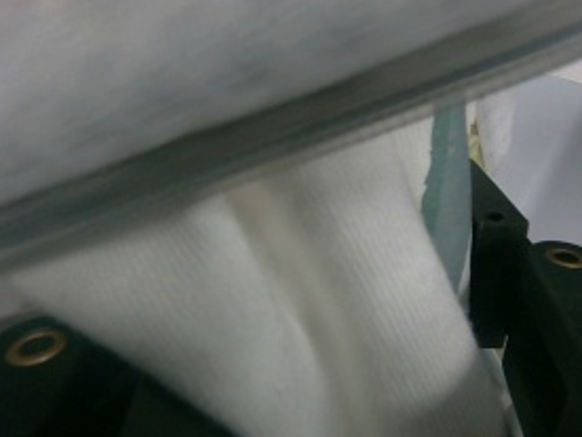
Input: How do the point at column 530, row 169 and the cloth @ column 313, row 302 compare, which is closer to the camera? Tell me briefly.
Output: Going with the cloth @ column 313, row 302.
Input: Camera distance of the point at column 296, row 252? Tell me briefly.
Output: About 6.7 centimeters from the camera.
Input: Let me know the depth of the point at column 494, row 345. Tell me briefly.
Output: Around 8.8 centimeters.
